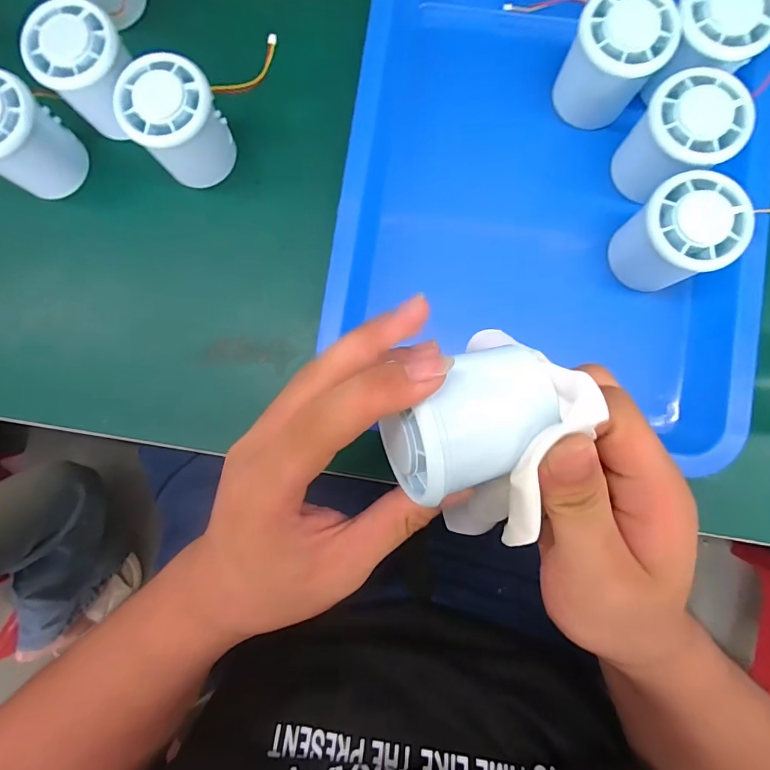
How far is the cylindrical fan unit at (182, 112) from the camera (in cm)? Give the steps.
Opposite edges: (125, 68), (230, 173)
Physical span ~ 9.8 cm
Span in pixels = sqrt((230 - 125)**2 + (173 - 68)**2) = 148 px
Focal length ~ 430 px
Distance = focal length * physical span / span in pixels = 430 * 9.8 / 148 = 28.5 cm
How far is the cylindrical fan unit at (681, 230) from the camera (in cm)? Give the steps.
Opposite edges: (736, 182), (630, 289)
Physical span ~ 9.3 cm
Span in pixels = sqrt((736 - 630)**2 + (289 - 182)**2) = 151 px
Distance = focal length * physical span / span in pixels = 430 * 9.3 / 151 = 26.5 cm
